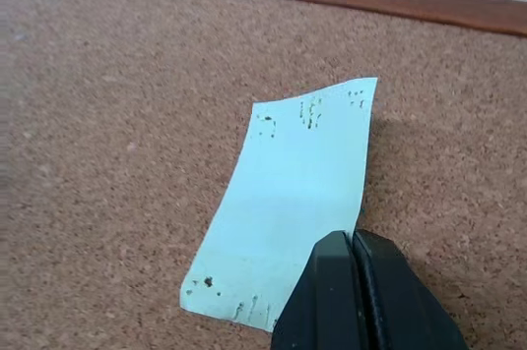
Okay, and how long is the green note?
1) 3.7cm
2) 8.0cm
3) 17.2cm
2
